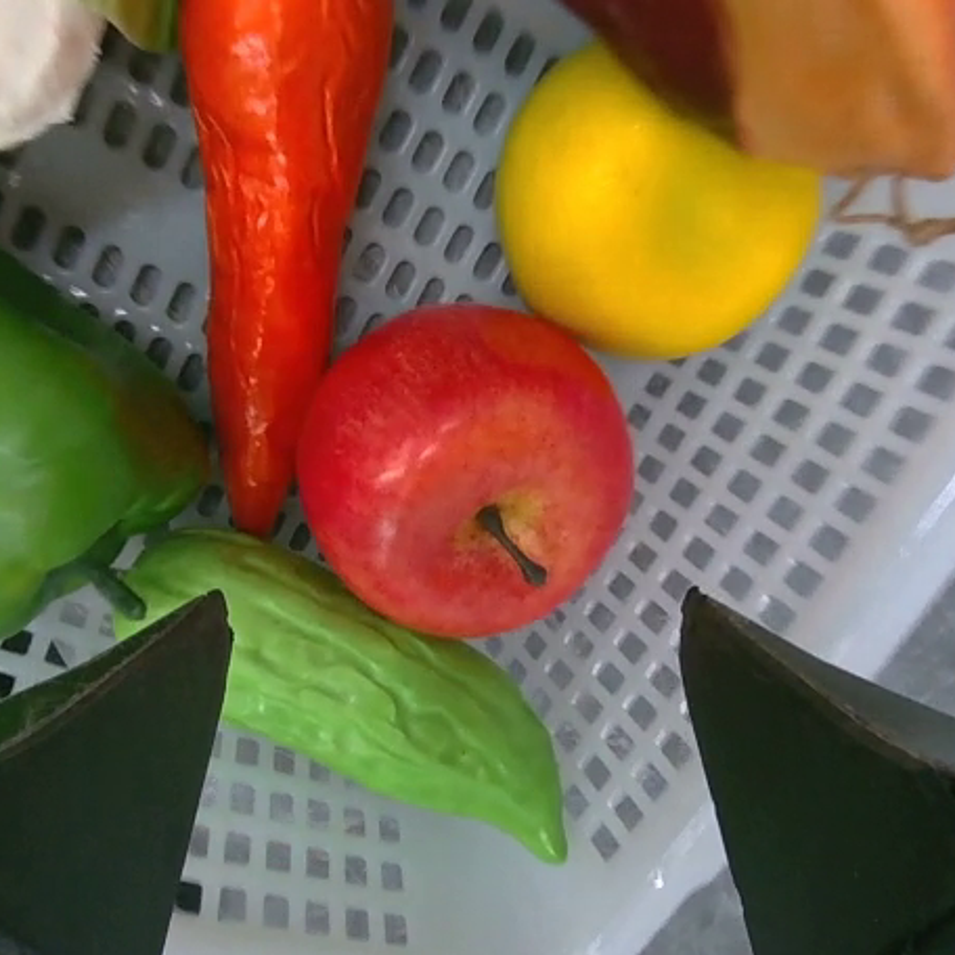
Input: Say the depth of the red apple.
a: 17.0 centimetres
b: 2.2 centimetres
c: 4.3 centimetres
d: 8.5 centimetres
Output: a
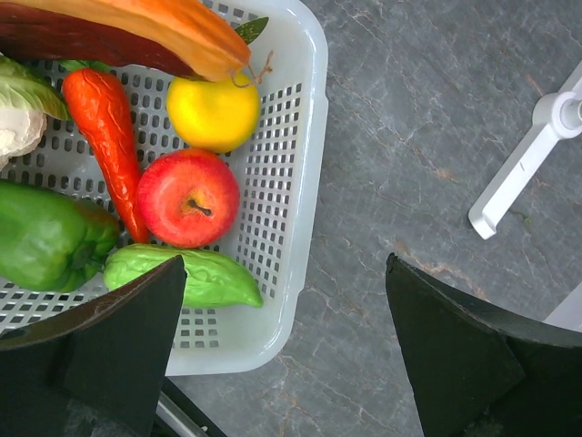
Input: Say the depth of the red chili.
a: 26.1 centimetres
b: 40.6 centimetres
c: 63.2 centimetres
d: 16.8 centimetres
Output: a
